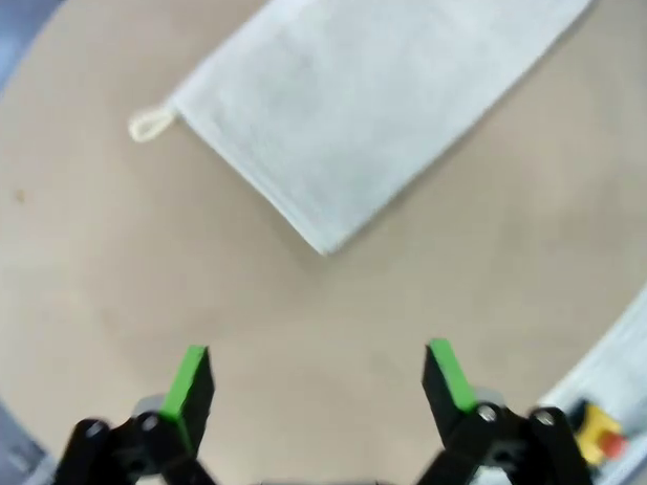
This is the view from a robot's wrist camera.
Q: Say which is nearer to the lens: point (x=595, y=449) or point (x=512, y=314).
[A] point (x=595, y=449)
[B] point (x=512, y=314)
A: [B] point (x=512, y=314)
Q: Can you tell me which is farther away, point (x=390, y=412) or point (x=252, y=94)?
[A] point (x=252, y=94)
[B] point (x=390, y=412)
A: [B] point (x=390, y=412)
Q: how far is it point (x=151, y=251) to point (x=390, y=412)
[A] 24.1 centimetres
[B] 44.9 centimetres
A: [A] 24.1 centimetres
